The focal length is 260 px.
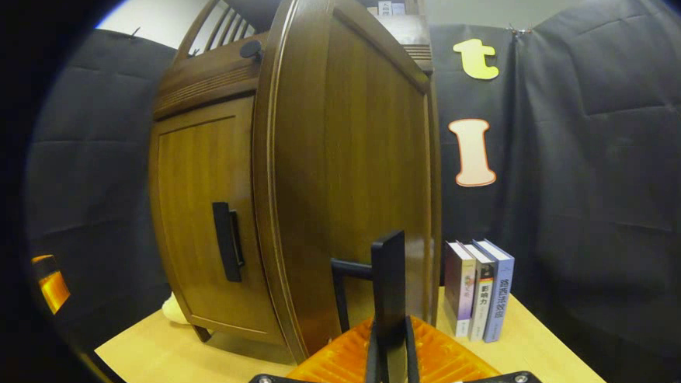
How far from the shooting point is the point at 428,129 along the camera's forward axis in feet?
1.115

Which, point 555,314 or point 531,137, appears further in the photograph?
point 531,137

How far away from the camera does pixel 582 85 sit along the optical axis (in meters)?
0.441

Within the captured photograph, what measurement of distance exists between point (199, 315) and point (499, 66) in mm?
1499

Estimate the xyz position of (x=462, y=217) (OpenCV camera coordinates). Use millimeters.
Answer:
(518, 126, 967)

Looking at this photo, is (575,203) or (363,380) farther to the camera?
(575,203)

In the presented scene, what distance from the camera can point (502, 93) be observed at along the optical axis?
0.869 meters

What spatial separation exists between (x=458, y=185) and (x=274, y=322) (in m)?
0.901

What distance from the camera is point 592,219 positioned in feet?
1.402

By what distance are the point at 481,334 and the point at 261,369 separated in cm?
52.9

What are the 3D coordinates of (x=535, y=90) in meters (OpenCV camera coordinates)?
(0.745, -0.493, 0.697)

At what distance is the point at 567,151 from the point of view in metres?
0.546

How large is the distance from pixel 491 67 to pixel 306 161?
1193mm

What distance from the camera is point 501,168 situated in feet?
2.947

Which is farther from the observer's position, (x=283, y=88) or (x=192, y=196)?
(x=192, y=196)

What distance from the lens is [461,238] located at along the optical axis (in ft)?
3.190

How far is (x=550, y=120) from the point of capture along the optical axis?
62.4 centimetres
